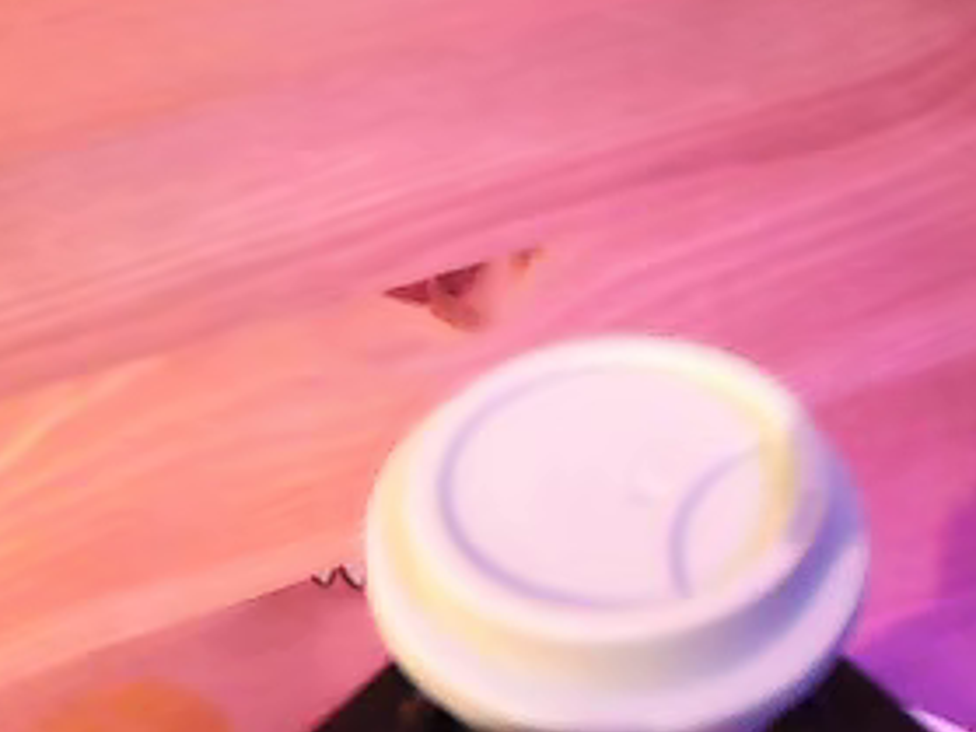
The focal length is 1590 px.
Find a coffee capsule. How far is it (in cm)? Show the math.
Position in the image: (617, 600)
Endpoints: (448, 710), (863, 516)
Apparent size = sqrt((863 - 448)**2 + (710 - 516)**2) = 458 px
Real size ~ 3.0 cm
Depth = focal length * real size / apparent size = 1590 * 3.0 / 458 = 10.4 cm
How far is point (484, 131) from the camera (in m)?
0.301
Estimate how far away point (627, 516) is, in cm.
10.2
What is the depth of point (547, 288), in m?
0.289
